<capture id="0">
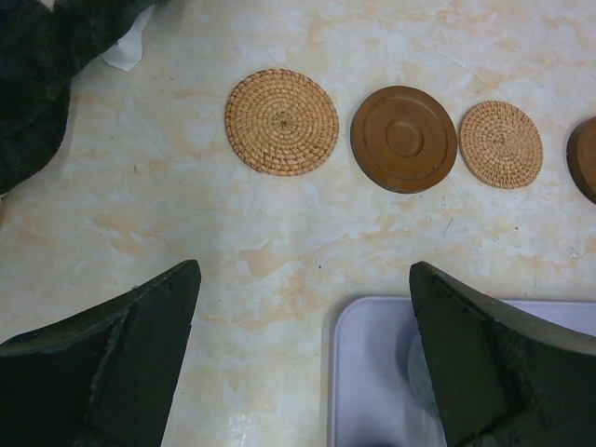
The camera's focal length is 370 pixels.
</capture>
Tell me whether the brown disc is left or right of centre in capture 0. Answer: Right.
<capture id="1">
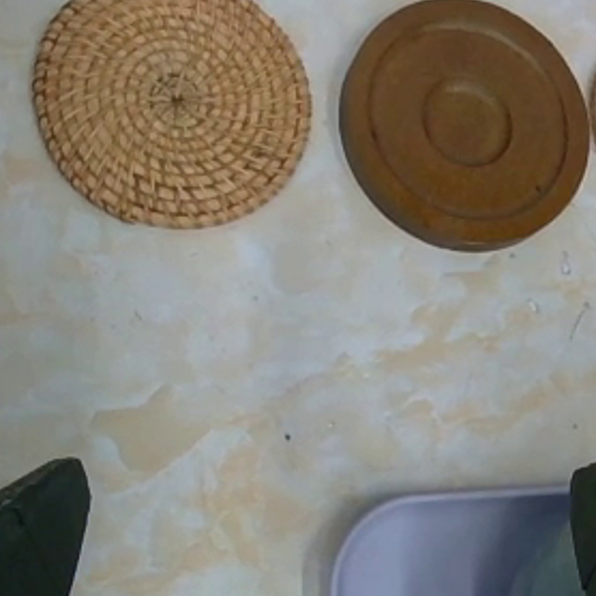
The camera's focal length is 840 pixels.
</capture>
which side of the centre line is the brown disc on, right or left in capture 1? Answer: Right.
